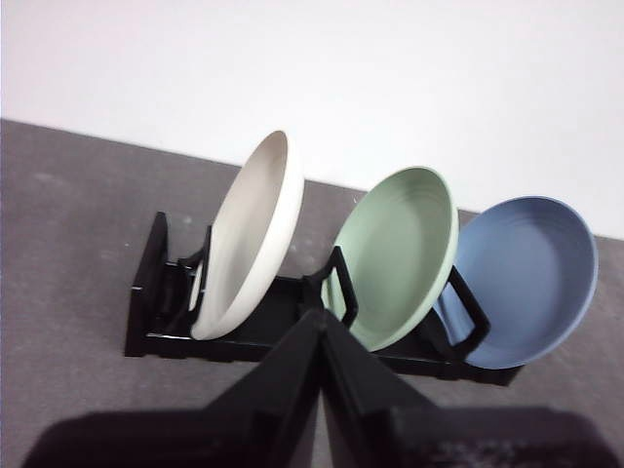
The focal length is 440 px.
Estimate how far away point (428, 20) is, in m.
0.67
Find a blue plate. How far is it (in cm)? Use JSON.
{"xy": [526, 278], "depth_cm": 49.1}
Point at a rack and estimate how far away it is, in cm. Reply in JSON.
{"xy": [155, 311], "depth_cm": 41.8}
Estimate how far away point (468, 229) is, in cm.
56.2
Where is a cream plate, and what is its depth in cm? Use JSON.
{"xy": [248, 239], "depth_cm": 42.3}
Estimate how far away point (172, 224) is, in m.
0.57
